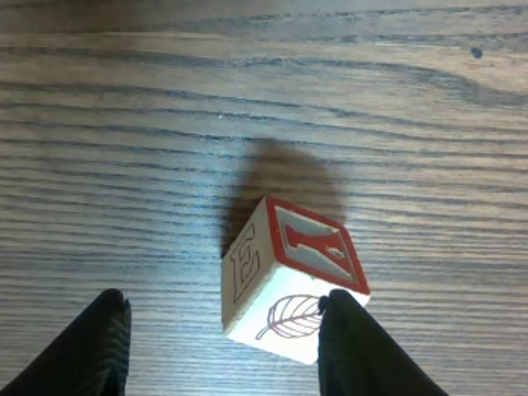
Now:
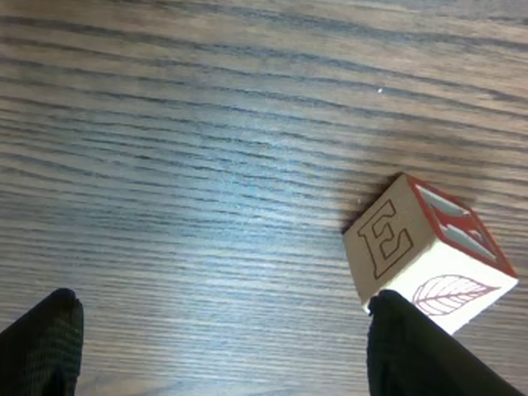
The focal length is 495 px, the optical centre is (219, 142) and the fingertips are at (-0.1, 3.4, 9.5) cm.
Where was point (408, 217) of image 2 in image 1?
[260, 240]
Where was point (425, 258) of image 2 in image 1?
[268, 279]
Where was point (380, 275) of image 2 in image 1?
[236, 299]
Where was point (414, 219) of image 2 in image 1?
[264, 241]
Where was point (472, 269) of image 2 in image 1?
[319, 288]
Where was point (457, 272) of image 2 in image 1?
[304, 292]
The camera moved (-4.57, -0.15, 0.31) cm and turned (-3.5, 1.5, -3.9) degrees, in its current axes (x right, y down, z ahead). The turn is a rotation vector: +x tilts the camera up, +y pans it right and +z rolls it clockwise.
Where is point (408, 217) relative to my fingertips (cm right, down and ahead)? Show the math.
Match in image 1: (260, 240)
Lens distortion: small
Without the rotation = (260, 240) rotated by (3.5, -1.5, 3.9) degrees = (241, 211)
Parallax in x = 241 - 408 = -167 px
Pixels from centre = 241 - 219 = 22 px
Depth = (focal length * move right - pixels from centre * move ahead) / parallax = (495 * (-4.57) - 22 * 0.31) / (-167) = (-2262.15 - 6.82) / (-167) = -2268.97 / (-167) = 13.6 cm
Right of the camera = (x - centre x) * depth / focal length = (408 - 219) * 13.6 / 495 = 5.2 cm
Down from the camera = (y - centre y) * depth / focal length = (217 - 142) * 13.6 / 495 = 2.1 cm
From the fingertips = (right, down, depth) - fingertips = (5.2, 2.1, 13.6) - (-0.1, 3.4, 9.5) = (5.3, -1.3, 4.1) cm
Would closing now pinch that exact spot? no
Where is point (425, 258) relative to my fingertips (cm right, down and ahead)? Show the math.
Match in image 1: (268, 279)
Lens distortion: small
Without the rotation = (268, 279) rotated by (3.5, -1.5, 3.9) degrees = (246, 249)
Parallax in x = 246 - 425 = -179 px
Pixels from centre = 246 - 219 = 27 px
Depth = (focal length * move right - pixels from centre * move ahead) / parallax = (495 * (-4.57) - 27 * 0.31) / (-179) = (-2262.15 - 8.37) / (-179) = -2270.52 / (-179) = 12.7 cm
Right of the camera = (x - centre x) * depth / focal length = (425 - 219) * 12.7 / 495 = 5.3 cm
Down from the camera = (y - centre y) * depth / focal length = (258 - 142) * 12.7 / 495 = 3.0 cm
From the fingertips = (right, down, depth) - fingertips = (5.3, 3.0, 12.7) - (-0.1, 3.4, 9.5) = (5.4, -0.4, 3.2) cm
Would closing now pinch that exact spot? no
